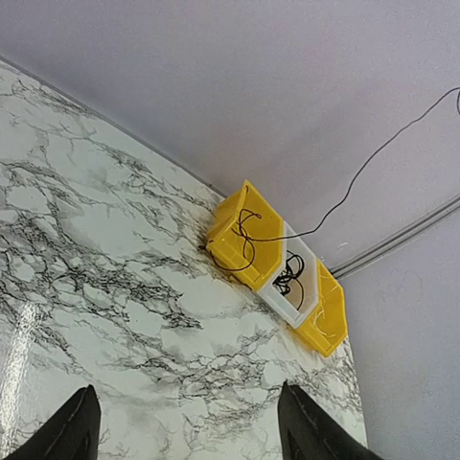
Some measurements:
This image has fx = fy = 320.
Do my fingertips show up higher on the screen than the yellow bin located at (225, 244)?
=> no
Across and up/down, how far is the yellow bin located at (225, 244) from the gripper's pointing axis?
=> right: 6.1 centimeters / down: 14.1 centimeters
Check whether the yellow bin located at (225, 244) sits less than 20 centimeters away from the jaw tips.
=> no
